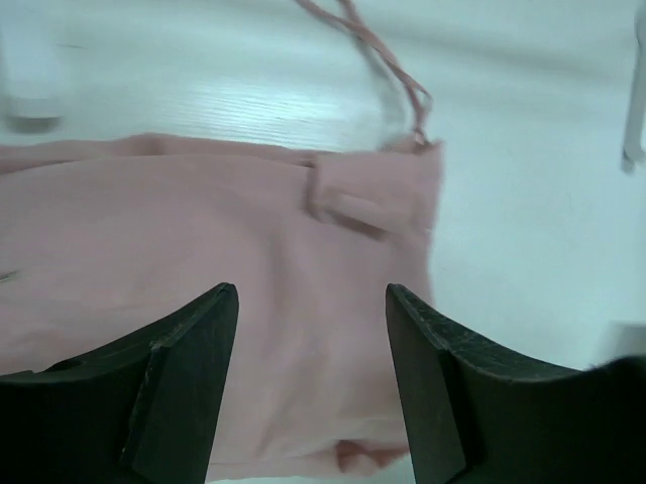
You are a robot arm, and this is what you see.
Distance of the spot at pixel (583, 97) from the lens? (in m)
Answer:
0.478 metres
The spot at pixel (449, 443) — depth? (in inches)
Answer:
2.9 inches
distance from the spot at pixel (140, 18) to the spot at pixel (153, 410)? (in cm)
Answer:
30.7 centimetres
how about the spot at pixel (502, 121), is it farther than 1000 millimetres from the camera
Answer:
no
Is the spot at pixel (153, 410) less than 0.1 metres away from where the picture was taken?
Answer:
yes
